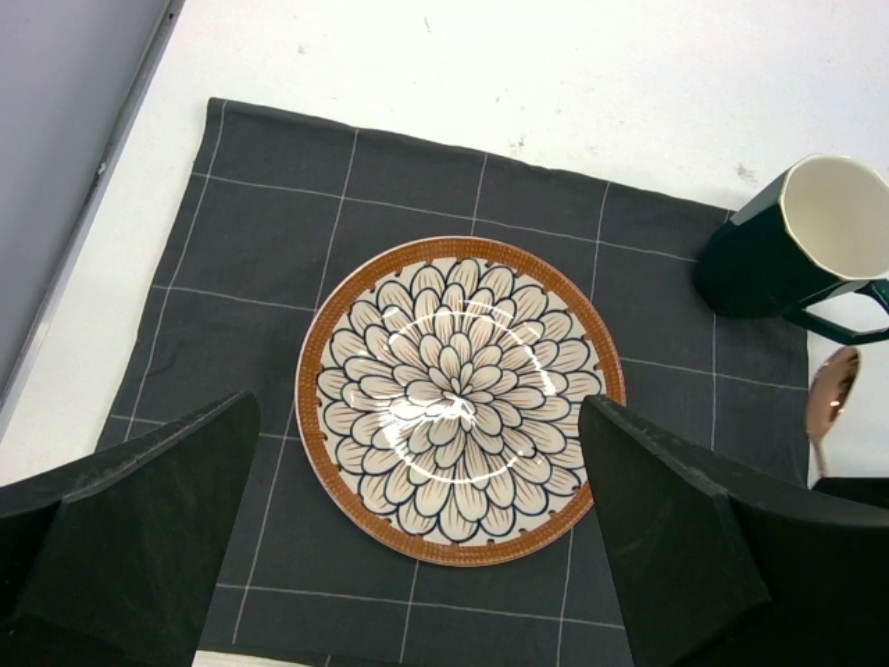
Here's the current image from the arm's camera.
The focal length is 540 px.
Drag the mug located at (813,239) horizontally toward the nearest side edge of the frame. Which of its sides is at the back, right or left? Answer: Left.
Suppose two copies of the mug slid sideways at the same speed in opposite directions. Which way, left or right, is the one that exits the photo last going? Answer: Left.
